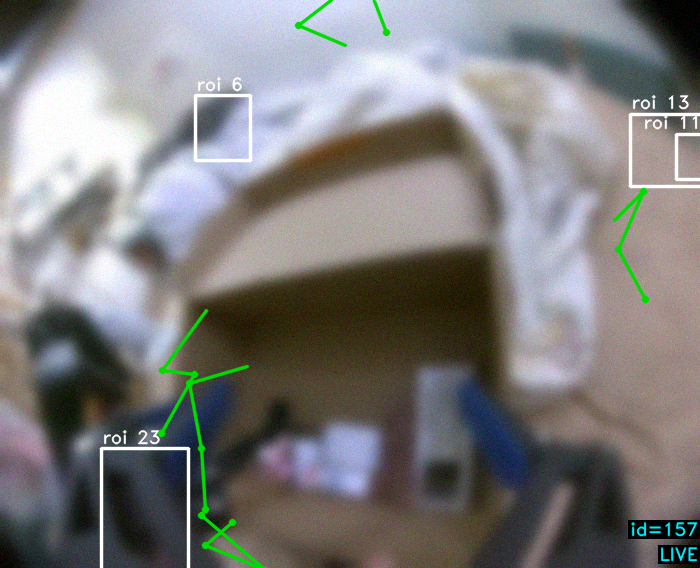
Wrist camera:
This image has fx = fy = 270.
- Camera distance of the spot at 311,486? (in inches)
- About 8.2 inches.
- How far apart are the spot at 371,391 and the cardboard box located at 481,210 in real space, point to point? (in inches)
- About 6.9 inches.
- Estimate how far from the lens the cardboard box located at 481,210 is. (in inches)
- About 5.5 inches.
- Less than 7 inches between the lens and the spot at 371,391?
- Nope.
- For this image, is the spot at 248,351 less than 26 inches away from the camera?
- Yep.
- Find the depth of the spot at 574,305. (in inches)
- About 6.9 inches.
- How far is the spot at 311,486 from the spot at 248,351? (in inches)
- About 7.1 inches.
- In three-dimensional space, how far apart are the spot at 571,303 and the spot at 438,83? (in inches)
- About 11.8 inches.
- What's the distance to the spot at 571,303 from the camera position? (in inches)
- About 7.1 inches.
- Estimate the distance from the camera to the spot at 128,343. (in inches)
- About 57.0 inches.
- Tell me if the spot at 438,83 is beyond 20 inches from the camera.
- Nope.
